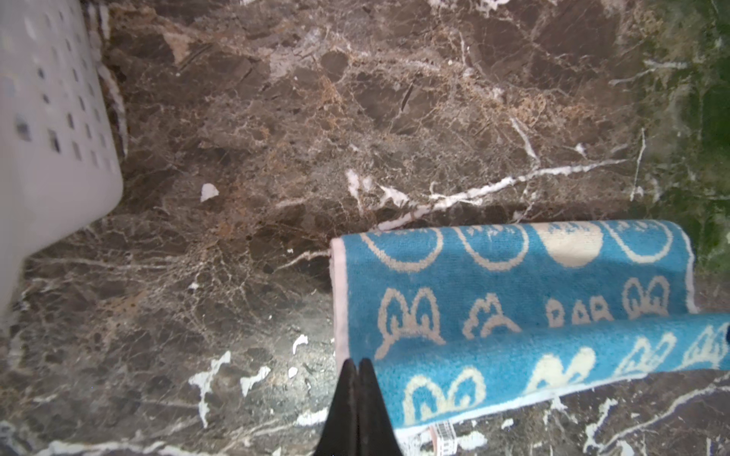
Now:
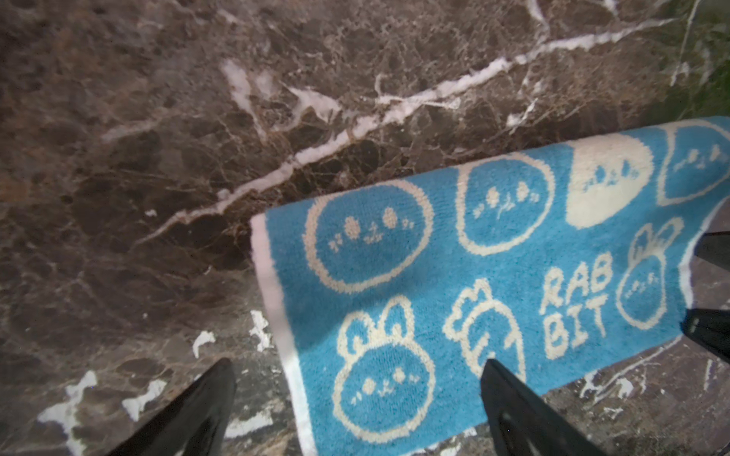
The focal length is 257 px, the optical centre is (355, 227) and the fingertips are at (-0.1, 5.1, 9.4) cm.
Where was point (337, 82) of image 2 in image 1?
[407, 185]
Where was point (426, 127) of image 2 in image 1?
[459, 214]
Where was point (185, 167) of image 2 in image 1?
[315, 226]
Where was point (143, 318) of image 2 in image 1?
[268, 319]
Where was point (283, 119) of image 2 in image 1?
[374, 203]
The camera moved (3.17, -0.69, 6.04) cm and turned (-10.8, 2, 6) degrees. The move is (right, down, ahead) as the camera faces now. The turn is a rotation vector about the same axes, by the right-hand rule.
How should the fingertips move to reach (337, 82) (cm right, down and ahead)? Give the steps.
Match in image 1: (407, 185)
Lens distortion: small
Corrected for the turn = (407, 185) rotated by (10.8, -2, -6) degrees = (393, 128)
Parallax in x = 393 − 337 = 56 px
Pixels from centre = 393 − 355 = 38 px
Depth = (focal length × move right − pixels from centre × move ahead) / parallax = (257 × 3.17 − 38 × 6.04) / 56 = (814.69 − 229.52) / 56 = 585.17 / 56 = 10.4 cm
Right of the camera ≈ -0.7 cm
Down from the camera ≈ -5.5 cm
Offset = (right, down, depth) − fingertips = (-0.7, -5.5, 10.4) − (-0.1, 5.1, 9.4) = (-0.6, -10.6, 1.0) cm
If I closed now, would that point be between the fingertips? no
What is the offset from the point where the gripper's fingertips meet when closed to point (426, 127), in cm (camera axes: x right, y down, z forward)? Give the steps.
Match in image 1: (459, 214)
Lens distortion: small, but non-square pixels can throw off triangulation
Depth ≈ 11.6 cm
Right of the camera ≈ 3.2 cm
Down from the camera ≈ -4.3 cm
Offset = (right, down, depth) − fingertips = (3.2, -4.3, 11.6) − (-0.1, 5.1, 9.4) = (3.3, -9.4, 2.2) cm
If I closed now, would that point be between the fingertips? no
